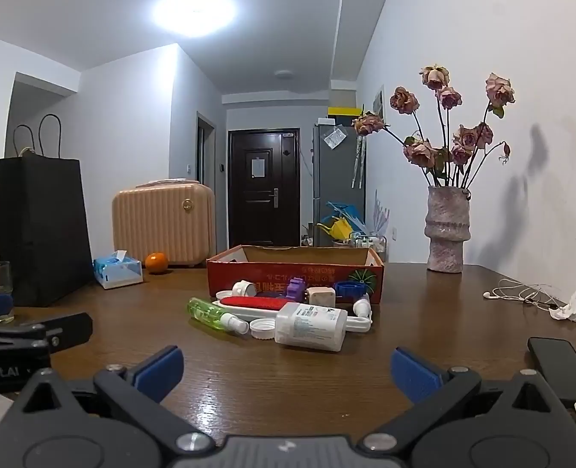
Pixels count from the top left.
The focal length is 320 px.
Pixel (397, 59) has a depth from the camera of 1.9 meters.
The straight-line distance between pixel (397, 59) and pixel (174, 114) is 2.2 meters.
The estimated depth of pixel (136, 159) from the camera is 3.0 meters.
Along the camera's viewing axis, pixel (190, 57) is 3.3 meters out.
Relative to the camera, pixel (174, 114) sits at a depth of 3.0 meters.
